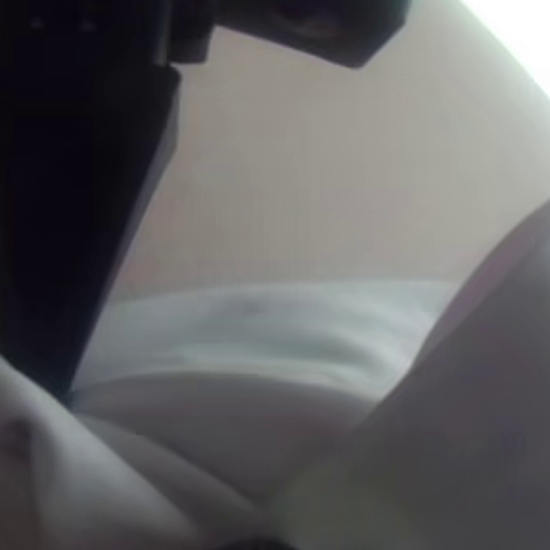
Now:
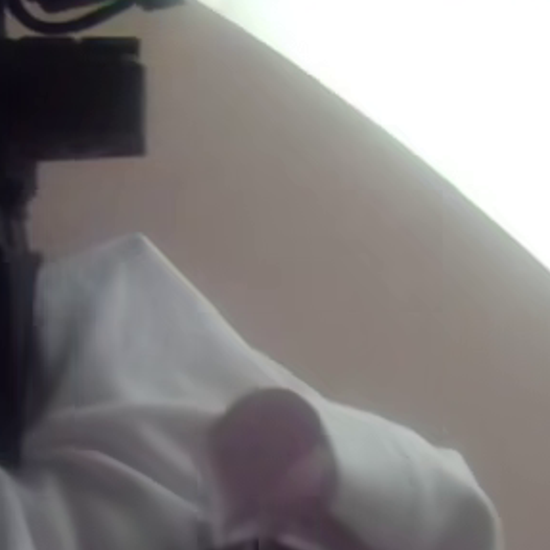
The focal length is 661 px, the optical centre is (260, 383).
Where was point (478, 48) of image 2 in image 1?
out of view
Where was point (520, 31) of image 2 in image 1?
out of view
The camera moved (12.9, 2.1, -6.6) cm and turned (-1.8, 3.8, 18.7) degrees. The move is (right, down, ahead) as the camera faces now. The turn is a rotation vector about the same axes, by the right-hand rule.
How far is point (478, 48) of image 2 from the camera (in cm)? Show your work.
Same point in image 1: out of view, so can't triangulate
Estimated depth: about 51.3 cm
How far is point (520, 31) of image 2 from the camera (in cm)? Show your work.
Same point in image 1: out of view, so can't triangulate
Estimated depth: about 47.9 cm
